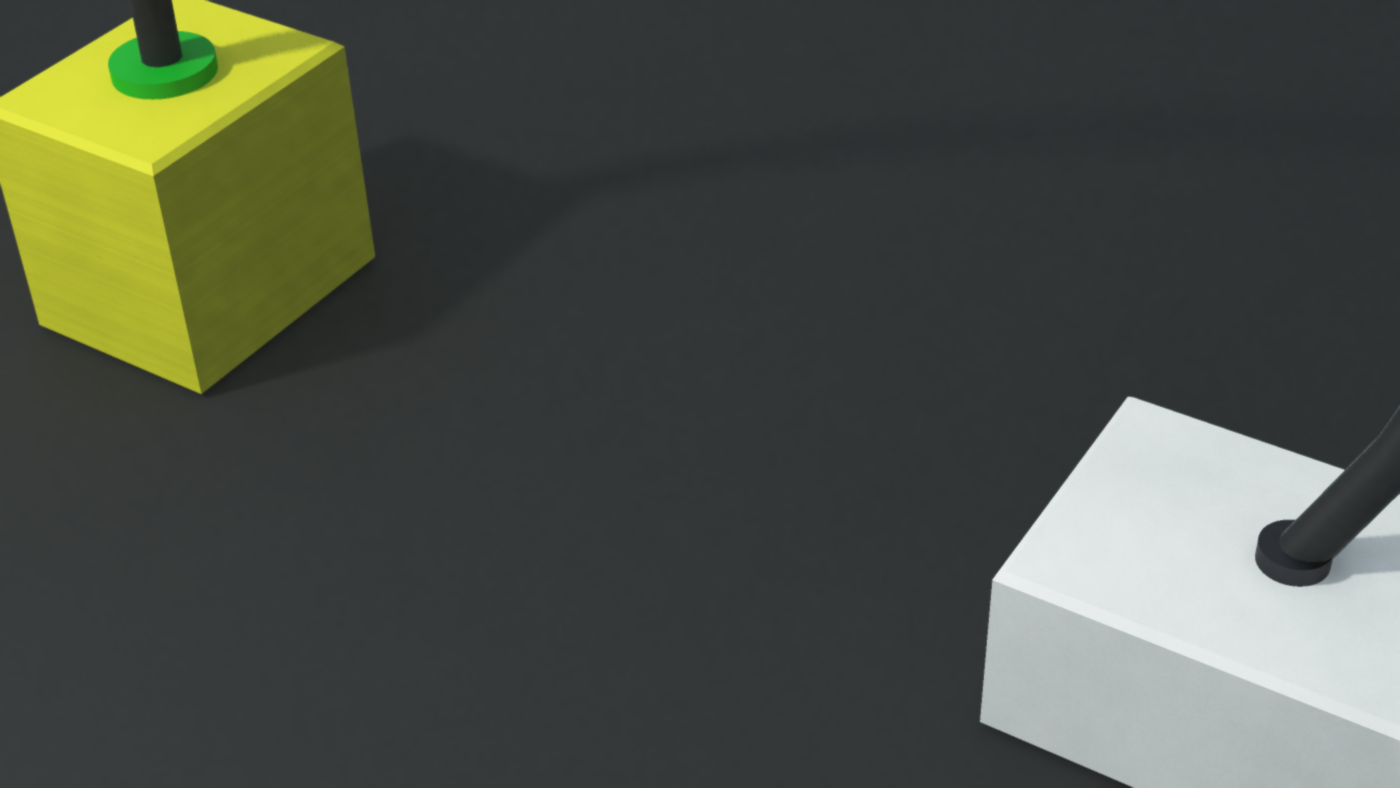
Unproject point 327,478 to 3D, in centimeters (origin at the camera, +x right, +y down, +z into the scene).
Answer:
(-10.2, 2.3, 58.0)

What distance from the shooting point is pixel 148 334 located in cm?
60.5

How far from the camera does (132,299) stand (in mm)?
599

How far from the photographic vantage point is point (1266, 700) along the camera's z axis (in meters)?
0.448

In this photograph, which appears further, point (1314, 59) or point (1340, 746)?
point (1314, 59)

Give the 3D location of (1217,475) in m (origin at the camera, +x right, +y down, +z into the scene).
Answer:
(0.121, 0.019, 0.496)

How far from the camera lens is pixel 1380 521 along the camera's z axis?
48.3 cm

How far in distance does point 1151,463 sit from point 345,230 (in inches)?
10.42

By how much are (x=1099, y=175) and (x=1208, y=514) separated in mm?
226

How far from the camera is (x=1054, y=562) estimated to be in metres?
0.475

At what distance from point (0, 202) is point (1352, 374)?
1.404 ft

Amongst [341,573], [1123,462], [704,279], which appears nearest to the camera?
[1123,462]

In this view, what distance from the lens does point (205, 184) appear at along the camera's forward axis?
0.580 m

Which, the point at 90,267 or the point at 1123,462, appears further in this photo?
the point at 90,267

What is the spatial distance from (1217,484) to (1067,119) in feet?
0.818

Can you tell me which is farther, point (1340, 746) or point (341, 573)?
point (341, 573)

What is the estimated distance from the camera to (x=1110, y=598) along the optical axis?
465 mm

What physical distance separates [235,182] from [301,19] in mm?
209

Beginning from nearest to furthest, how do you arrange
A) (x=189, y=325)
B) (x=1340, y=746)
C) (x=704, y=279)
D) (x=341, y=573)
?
(x=1340, y=746)
(x=341, y=573)
(x=189, y=325)
(x=704, y=279)

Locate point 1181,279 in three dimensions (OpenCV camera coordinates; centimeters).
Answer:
(14.6, -3.5, 64.3)

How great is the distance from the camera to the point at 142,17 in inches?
22.88

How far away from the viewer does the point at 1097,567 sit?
1.552ft

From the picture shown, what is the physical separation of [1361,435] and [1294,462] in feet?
0.312
